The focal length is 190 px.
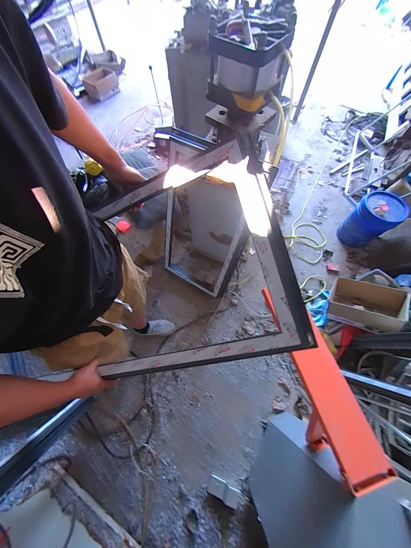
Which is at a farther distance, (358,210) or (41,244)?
(358,210)

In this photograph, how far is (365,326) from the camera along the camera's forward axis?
1.268m

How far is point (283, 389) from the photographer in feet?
4.184

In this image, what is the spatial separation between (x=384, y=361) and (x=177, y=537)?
156.3 cm

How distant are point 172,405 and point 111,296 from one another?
1071 mm

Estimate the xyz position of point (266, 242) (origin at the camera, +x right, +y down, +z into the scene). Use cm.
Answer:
(14.4, -7.5, 45.9)

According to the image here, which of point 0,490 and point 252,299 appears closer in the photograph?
point 0,490

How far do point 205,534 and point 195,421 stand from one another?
1.643 feet

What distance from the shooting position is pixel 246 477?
109.3 centimetres

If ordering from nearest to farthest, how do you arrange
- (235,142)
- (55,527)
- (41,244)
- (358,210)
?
1. (41,244)
2. (235,142)
3. (55,527)
4. (358,210)

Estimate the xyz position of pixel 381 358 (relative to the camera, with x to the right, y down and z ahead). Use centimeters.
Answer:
(115.6, 55.6, 126.5)

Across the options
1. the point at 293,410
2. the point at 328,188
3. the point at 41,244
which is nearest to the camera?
the point at 41,244

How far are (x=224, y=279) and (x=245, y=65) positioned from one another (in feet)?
3.401

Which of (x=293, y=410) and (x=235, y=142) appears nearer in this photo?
(x=235, y=142)

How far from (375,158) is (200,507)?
3.173m

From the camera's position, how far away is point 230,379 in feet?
4.280

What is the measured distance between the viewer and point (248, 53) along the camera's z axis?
603mm

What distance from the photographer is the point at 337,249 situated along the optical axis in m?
1.732

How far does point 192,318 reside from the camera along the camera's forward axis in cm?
147.8

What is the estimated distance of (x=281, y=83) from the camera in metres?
0.748

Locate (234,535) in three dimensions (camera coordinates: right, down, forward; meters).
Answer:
(0.156, 1.389, 1.025)

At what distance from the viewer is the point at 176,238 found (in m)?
1.807

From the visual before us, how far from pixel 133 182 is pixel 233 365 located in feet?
4.085
